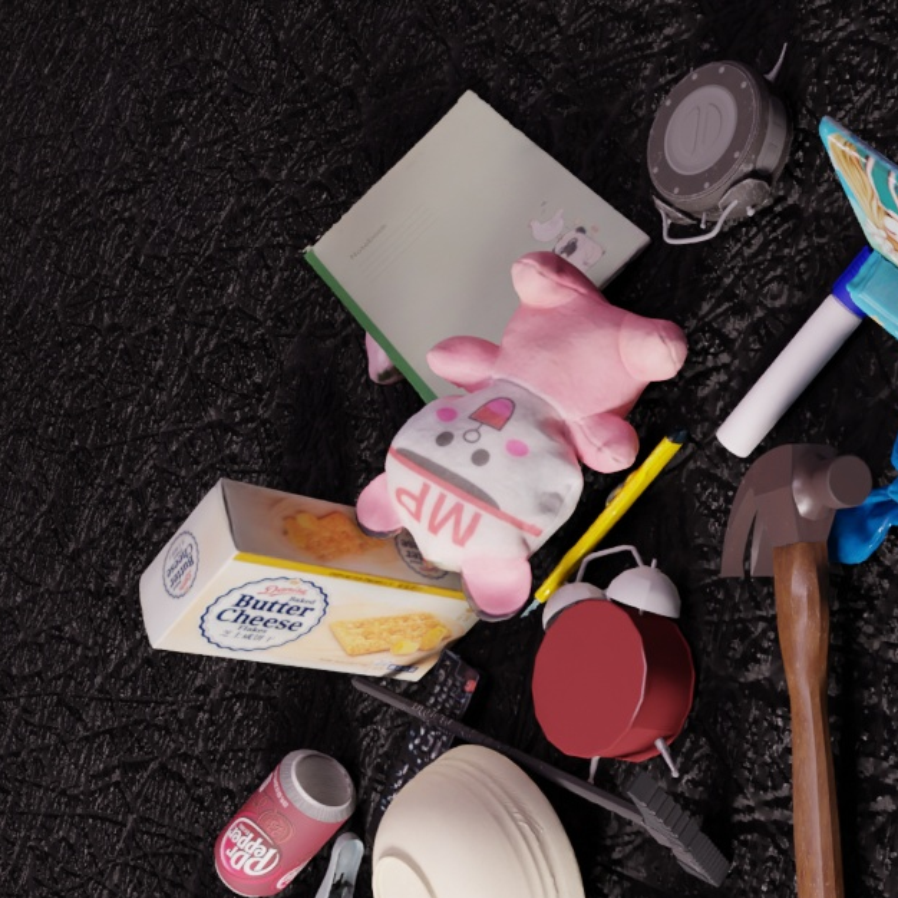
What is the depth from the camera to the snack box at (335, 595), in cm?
85.5
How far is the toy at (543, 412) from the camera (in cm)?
80.7
